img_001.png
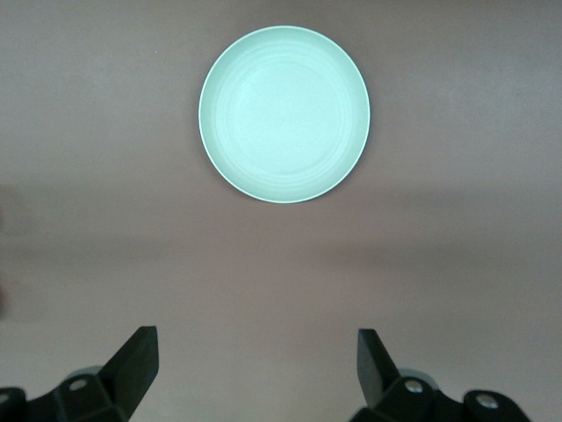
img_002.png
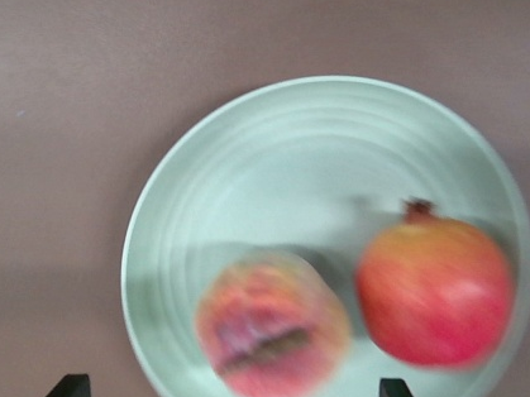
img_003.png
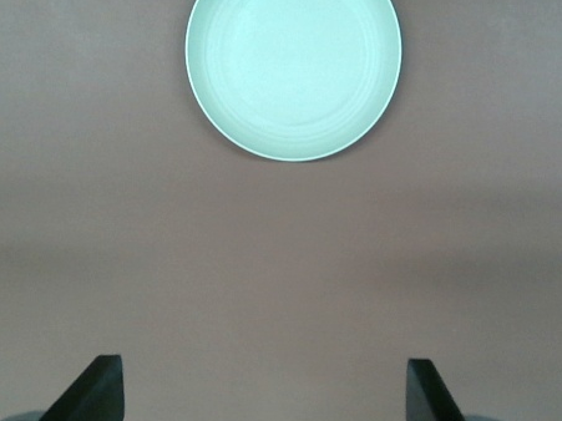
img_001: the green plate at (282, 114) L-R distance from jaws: 0.5 inches to the right
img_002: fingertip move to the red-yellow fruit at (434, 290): 3.4 inches to the right, 0.6 inches up, 2.4 inches forward
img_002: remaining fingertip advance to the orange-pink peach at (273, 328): 2.5 inches
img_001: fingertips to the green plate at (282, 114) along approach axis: 12.7 inches
